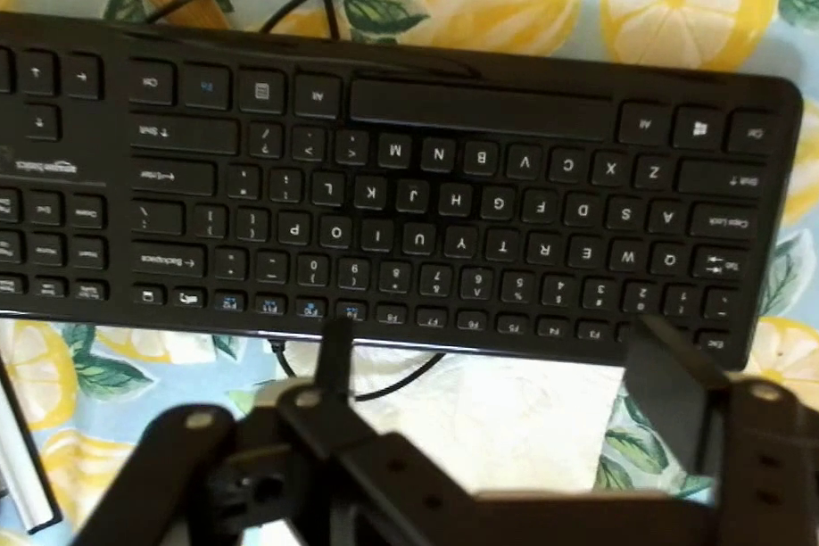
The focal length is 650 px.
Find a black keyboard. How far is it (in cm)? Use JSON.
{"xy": [88, 171], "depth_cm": 28.8}
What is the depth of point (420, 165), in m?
0.285
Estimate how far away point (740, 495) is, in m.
0.088
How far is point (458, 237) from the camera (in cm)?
29.3
